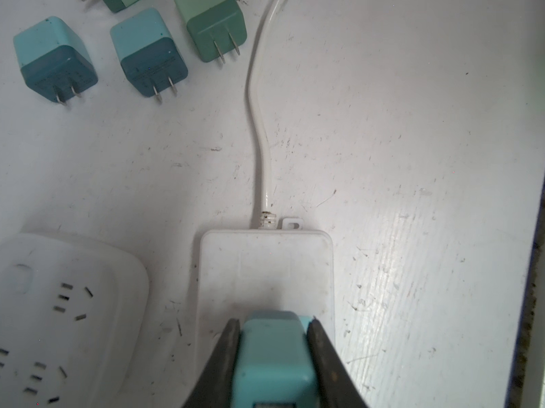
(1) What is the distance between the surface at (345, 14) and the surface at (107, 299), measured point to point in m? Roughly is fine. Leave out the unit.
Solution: 0.26
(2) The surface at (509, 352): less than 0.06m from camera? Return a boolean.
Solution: false
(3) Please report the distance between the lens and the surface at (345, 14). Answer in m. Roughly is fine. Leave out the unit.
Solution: 0.18
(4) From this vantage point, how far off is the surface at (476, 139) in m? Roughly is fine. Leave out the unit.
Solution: 0.16
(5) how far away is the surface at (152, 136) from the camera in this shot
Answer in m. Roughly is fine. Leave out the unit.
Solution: 0.18
